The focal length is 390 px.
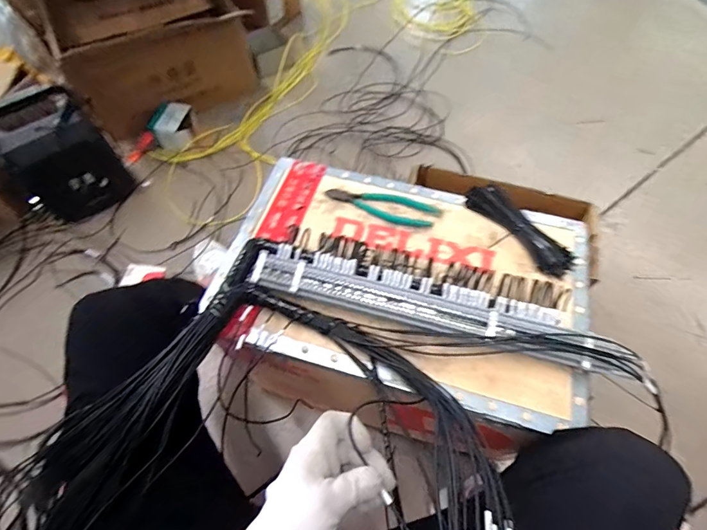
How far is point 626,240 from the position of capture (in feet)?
3.57

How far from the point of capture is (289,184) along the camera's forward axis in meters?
0.64

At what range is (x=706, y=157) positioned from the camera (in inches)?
50.87

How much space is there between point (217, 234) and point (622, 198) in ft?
3.90

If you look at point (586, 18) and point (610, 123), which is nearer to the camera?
point (610, 123)

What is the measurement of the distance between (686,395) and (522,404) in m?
0.69

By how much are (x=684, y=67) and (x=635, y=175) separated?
0.73 m

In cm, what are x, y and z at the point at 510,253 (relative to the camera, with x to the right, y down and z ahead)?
(23.2, -1.7, 57.0)

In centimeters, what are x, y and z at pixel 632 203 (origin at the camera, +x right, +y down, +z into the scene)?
(84.0, -18.5, 116.3)

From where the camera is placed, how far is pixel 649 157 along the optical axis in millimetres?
1296

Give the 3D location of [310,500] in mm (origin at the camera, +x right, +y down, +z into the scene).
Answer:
(-32, 174, 285)

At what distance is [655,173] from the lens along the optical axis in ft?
4.04

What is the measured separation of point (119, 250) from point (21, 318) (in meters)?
0.26

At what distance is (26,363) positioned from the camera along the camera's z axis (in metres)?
0.86

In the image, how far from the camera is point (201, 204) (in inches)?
44.19

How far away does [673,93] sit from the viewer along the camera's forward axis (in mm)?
1451

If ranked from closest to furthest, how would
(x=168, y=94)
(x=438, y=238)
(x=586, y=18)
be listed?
1. (x=438, y=238)
2. (x=168, y=94)
3. (x=586, y=18)

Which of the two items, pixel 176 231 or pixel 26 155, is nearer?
pixel 26 155

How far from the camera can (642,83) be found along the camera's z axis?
1.47 meters

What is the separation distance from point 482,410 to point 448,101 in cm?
123.3

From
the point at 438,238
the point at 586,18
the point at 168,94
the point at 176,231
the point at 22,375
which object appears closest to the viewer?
the point at 438,238

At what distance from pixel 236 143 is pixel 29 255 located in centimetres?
64.0
